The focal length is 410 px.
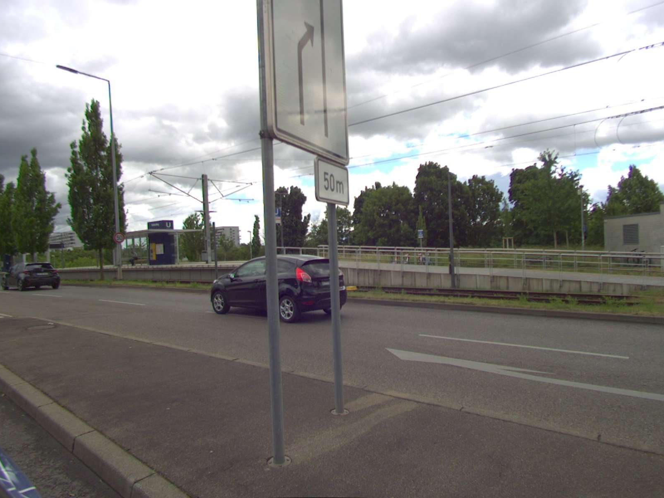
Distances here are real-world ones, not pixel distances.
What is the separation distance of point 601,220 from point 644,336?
34.0m

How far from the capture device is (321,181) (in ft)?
10.3

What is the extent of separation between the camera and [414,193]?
44.7 meters

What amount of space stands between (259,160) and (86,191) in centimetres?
2554

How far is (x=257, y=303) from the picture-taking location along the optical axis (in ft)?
31.2

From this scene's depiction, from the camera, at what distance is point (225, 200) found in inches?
1241

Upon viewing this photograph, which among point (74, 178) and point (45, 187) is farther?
point (45, 187)

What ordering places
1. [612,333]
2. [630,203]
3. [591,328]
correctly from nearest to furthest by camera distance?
[612,333]
[591,328]
[630,203]

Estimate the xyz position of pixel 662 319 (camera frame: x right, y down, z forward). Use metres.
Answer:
(6.30, 1.30, 8.06)

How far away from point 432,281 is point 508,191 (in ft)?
92.5

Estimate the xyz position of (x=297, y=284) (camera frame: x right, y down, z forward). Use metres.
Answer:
(-0.73, 0.74, 8.74)

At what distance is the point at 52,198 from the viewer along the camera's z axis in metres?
32.0

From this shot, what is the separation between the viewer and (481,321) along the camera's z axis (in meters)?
8.61

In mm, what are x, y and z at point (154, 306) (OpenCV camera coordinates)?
(-5533, 1723, 12743)

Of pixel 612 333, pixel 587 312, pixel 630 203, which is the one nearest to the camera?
pixel 612 333

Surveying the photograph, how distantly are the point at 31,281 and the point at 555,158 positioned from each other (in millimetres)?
32902

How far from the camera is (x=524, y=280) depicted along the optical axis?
51.8ft

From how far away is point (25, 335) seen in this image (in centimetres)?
718

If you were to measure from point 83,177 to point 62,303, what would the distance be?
12689 mm

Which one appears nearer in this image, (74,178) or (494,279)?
(494,279)

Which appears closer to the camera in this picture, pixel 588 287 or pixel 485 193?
pixel 588 287

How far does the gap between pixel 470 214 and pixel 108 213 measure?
1373 inches

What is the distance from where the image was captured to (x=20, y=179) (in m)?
30.9
